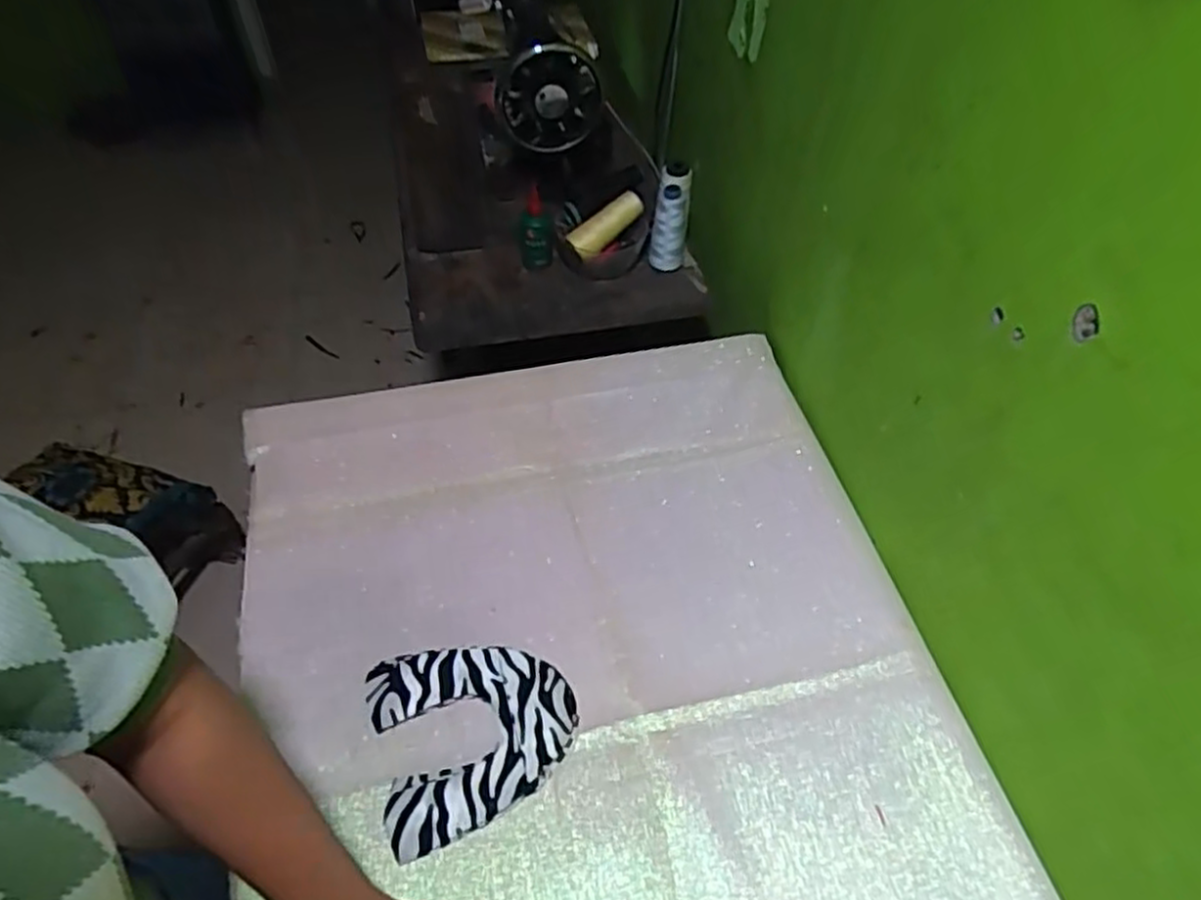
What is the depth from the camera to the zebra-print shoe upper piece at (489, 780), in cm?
61.8
